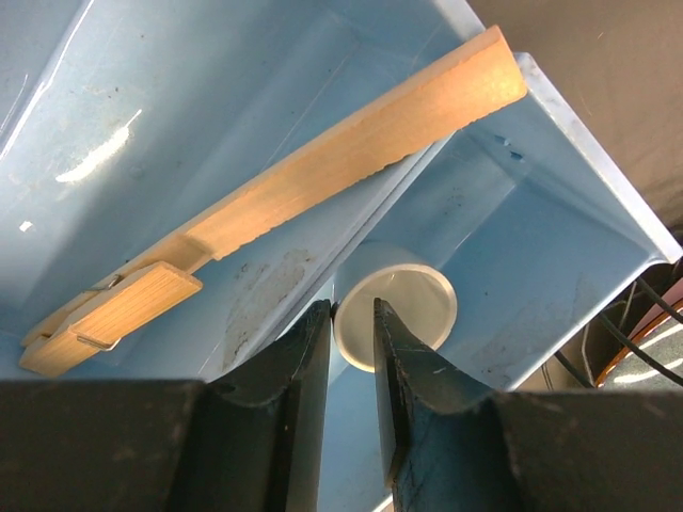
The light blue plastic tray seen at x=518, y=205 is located 8.1 centimetres from the end effector's fingertips.
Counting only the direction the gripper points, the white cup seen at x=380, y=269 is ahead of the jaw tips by 0.7 centimetres.
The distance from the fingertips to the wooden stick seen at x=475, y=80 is 9.4 centimetres.
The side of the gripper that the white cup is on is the right.
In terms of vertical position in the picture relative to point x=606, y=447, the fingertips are further up.
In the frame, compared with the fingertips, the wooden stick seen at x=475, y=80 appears higher.
